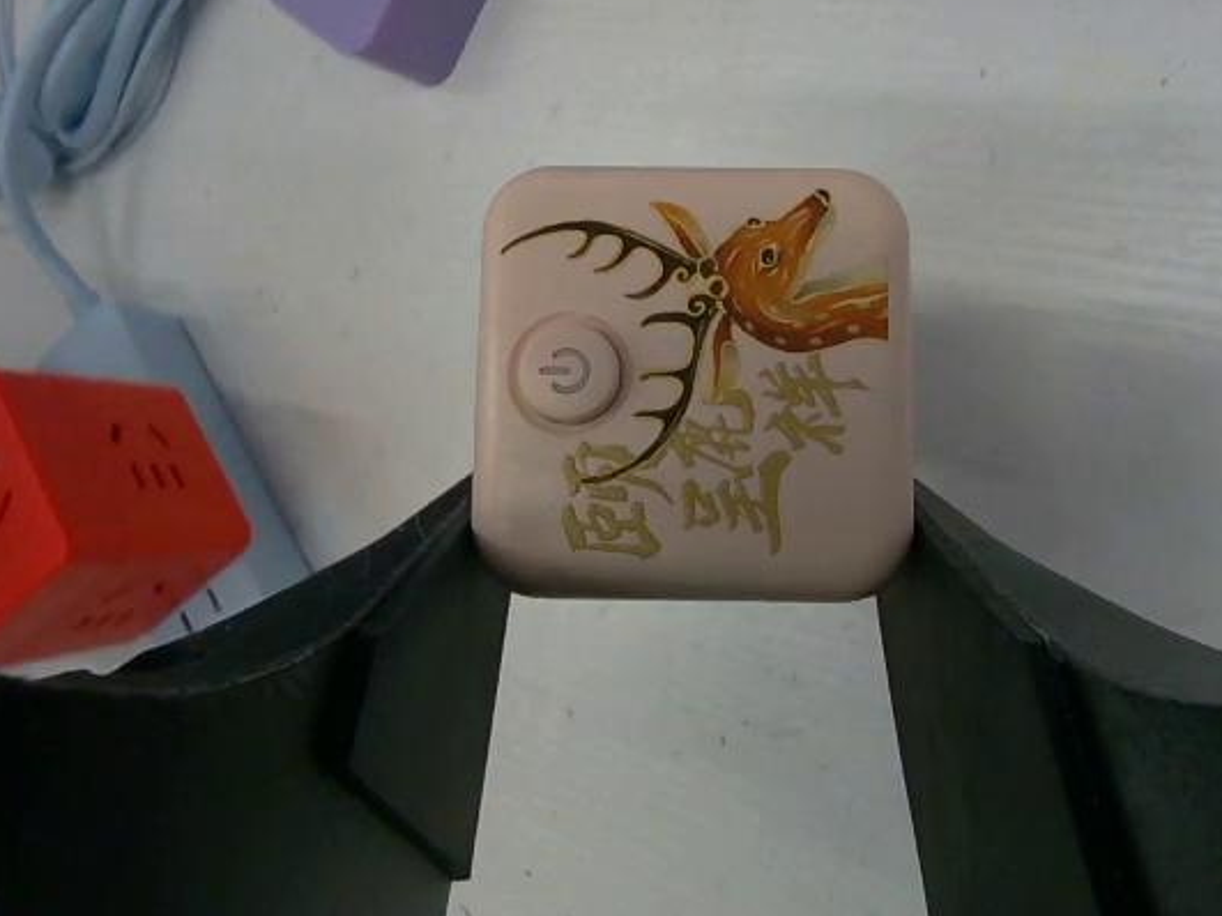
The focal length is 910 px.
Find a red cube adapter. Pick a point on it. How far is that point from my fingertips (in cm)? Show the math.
Where the fingertips would meet: pixel (695, 491), depth ≈ 14.9 cm
Red cube adapter: pixel (95, 495), depth ≈ 22.6 cm
Ahead = object depth − fingertip depth = 22.6 − 14.9 = 7.7 cm
Right of the fingertips ≈ -15.2 cm
Down from the fingertips ≈ 1.1 cm
Straight-line distance = √(ahead² + right² + down²) = √(7.7² + (-15.2)² + 1.1²) = 17.1 cm
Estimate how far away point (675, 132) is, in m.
0.226
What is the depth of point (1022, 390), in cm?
19.1
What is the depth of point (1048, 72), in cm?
18.7
